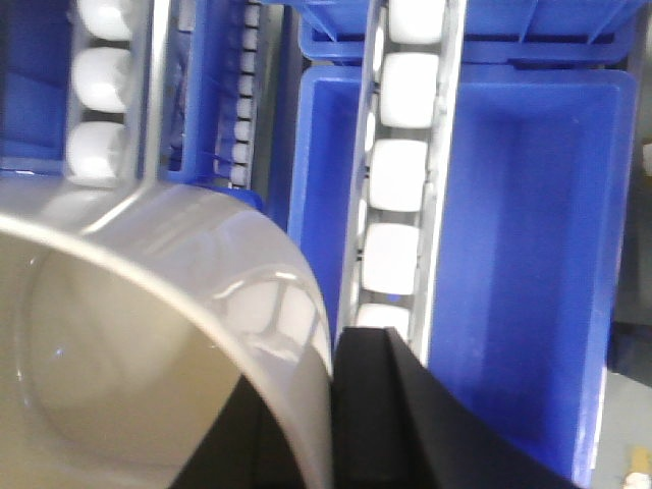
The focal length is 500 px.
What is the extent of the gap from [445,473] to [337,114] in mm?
580

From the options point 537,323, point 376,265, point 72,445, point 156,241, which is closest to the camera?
point 156,241

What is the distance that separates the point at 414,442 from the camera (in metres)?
0.071

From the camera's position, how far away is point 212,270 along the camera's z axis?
0.288 ft

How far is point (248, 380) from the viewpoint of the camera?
91mm

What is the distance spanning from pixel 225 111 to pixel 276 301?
2.128ft

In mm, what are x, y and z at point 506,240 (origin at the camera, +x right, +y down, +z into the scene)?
(237, 16, 668)

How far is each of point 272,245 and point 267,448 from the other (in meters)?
0.052

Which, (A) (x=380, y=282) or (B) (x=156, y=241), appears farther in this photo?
(A) (x=380, y=282)

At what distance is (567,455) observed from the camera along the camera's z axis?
520 mm

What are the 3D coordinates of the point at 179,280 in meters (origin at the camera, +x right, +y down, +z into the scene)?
(-0.022, 0.008, 0.077)

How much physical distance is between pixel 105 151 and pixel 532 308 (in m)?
0.577

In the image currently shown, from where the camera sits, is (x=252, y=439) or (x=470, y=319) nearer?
(x=252, y=439)

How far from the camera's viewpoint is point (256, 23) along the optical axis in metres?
0.741

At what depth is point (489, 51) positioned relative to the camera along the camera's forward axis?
511 mm

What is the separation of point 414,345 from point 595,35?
1.311ft

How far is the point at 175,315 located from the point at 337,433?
0.080m

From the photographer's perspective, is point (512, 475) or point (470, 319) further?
point (470, 319)

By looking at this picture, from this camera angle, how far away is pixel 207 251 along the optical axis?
0.094m

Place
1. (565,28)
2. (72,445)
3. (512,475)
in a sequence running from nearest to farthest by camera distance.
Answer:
(512,475), (72,445), (565,28)

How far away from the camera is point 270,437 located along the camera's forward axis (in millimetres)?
78

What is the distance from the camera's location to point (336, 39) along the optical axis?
54.1 centimetres

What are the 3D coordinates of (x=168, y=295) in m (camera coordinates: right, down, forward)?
(-0.023, 0.010, 0.074)
